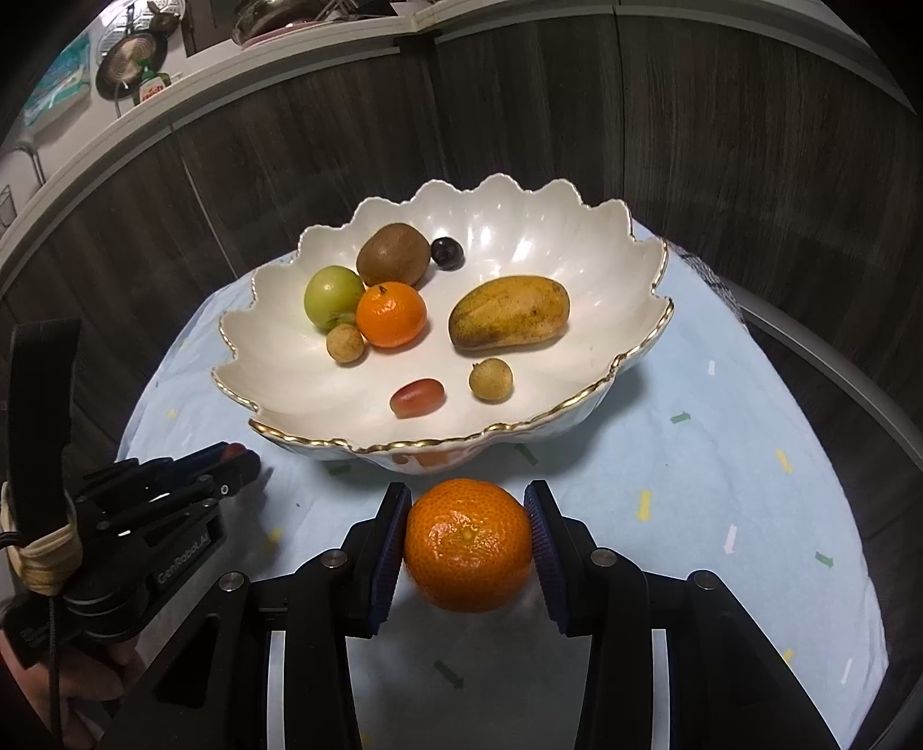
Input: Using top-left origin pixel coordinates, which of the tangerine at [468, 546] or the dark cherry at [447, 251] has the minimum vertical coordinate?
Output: the dark cherry
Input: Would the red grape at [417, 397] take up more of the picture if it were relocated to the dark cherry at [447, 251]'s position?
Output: no
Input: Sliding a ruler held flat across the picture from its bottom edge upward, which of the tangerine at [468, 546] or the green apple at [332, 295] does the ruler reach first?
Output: the tangerine
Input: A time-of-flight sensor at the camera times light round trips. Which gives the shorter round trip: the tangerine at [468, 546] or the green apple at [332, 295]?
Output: the tangerine
